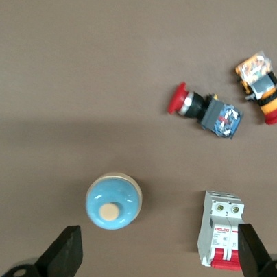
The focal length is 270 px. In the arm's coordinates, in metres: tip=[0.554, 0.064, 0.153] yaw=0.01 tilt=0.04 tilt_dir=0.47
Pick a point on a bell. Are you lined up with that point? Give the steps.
Bell: pixel (114, 201)
Going straight down, the gripper lands at: (162, 169)
Gap right in the image ≈ -0.052 m
Gap up in the image ≈ -0.024 m
Image right, in the arm's axes = (cos(yaw), sin(yaw)) = (cos(0.01), sin(0.01)) = (1.000, 0.010)
Image up, in the arm's axes = (-sin(yaw), cos(yaw)) = (-0.010, 1.000)
Move = gap right × image right + gap up × image up = -0.052 × (1.000, 0.010) + (-0.024) × (-0.010, 1.000) = (-0.052, -0.025) m
New position = tip + move = (0.554, 0.064) + (-0.052, -0.025) = (0.502, 0.039) m
Length of the move = √((-0.052)² + (-0.025)²) = 0.058 m
Lined up (within 0.02 m)? 0.058 ≥ 0.02, so no
